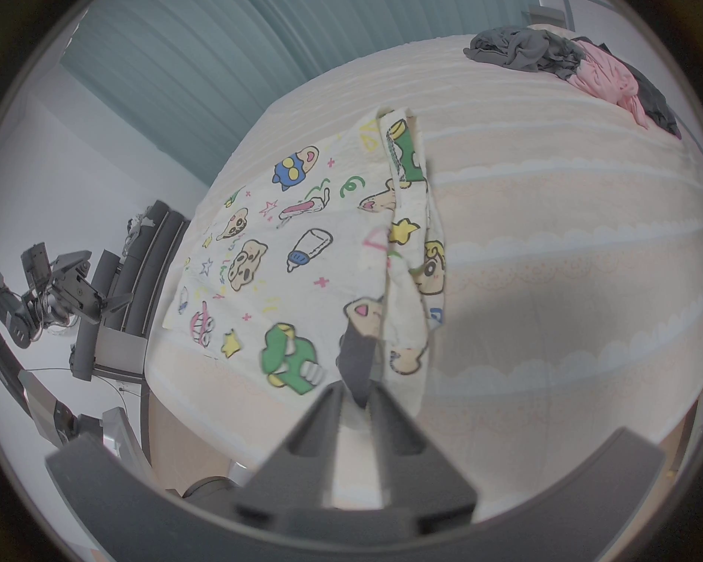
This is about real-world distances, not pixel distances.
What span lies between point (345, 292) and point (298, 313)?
3.4 centimetres

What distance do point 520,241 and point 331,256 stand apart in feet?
0.41

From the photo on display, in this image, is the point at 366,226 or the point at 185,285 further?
the point at 185,285

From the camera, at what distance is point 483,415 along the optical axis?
0.241 ft

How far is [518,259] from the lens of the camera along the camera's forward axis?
3.74 inches

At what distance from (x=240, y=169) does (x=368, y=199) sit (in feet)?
1.54

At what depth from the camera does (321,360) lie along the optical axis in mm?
104

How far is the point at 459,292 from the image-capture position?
0.10m

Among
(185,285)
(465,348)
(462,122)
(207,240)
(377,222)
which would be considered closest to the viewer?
(465,348)

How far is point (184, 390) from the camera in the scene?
0.18 meters

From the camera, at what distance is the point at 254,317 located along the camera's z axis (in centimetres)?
13.2

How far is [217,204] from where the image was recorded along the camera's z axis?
382 mm

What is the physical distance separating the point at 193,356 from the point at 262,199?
0.702 feet

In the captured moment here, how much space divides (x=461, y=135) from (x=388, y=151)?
112 millimetres

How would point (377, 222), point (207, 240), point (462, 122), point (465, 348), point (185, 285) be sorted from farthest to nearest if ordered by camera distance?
point (207, 240) > point (185, 285) > point (462, 122) > point (377, 222) > point (465, 348)

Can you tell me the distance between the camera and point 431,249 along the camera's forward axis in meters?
0.11

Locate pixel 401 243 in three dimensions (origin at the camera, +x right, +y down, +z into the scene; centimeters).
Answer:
(3.1, -2.3, 11.4)

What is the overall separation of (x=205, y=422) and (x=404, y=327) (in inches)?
8.87

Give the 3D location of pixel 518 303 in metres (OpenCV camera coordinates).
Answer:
(0.094, 0.012, 0.087)

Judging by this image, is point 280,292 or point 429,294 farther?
point 280,292

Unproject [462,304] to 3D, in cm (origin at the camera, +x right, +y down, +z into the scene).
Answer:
(6.3, 1.3, 10.1)

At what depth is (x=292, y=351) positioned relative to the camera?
4.43 inches

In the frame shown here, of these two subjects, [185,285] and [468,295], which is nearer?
[468,295]
